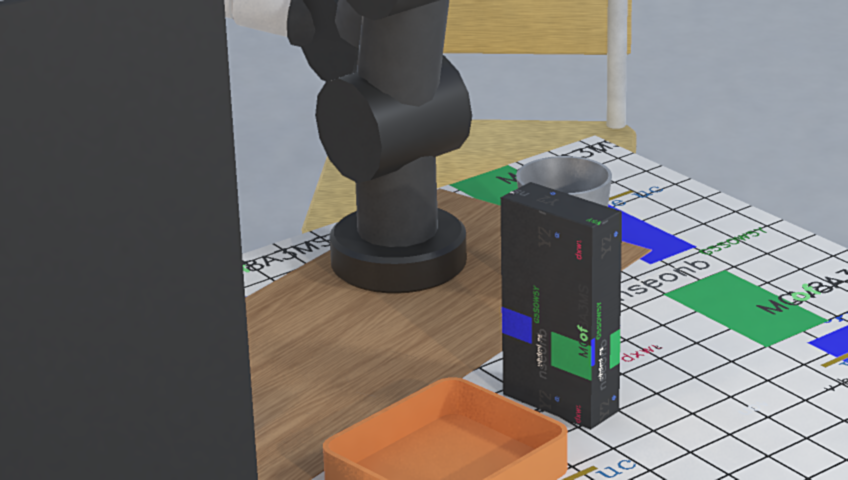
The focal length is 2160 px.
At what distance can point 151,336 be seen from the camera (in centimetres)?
136.8

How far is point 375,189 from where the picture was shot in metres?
1.887

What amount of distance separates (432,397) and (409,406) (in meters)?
0.025

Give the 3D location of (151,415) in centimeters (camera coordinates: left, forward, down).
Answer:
(17.5, 139.0, 11.3)

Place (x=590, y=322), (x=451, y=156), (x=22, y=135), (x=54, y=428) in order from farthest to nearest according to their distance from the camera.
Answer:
(x=451, y=156) > (x=590, y=322) > (x=54, y=428) > (x=22, y=135)

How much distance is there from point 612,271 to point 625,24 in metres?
1.482

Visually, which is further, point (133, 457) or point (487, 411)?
point (487, 411)

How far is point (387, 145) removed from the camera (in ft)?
6.011

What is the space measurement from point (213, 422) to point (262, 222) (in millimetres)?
2567

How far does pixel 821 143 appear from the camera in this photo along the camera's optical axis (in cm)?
423.6

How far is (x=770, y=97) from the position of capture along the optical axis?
445.9 centimetres

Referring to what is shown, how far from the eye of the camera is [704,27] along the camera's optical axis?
484.4cm

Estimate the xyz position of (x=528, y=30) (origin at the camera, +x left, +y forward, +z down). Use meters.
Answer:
(-0.150, 3.108, -0.301)

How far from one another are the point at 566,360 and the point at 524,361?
1.75 inches

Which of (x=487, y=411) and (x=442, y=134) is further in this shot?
(x=442, y=134)

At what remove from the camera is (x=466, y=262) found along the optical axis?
1.953 m

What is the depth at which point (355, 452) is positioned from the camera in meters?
1.639
